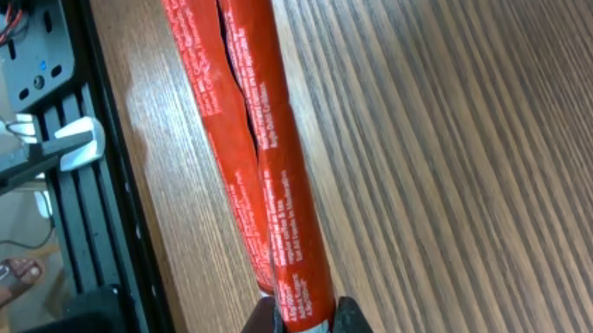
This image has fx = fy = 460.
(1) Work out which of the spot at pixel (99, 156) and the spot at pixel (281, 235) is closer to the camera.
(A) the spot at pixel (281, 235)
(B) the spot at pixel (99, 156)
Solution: (A)
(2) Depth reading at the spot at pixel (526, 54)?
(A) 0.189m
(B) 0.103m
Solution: (A)
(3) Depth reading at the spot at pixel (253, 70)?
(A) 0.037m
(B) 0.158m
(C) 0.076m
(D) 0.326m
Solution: (C)
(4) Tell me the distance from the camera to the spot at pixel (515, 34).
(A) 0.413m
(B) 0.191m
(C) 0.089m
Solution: (B)
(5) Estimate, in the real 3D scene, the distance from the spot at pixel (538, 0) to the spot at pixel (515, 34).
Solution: 0.016m.
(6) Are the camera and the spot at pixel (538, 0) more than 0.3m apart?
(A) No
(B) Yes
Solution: (A)
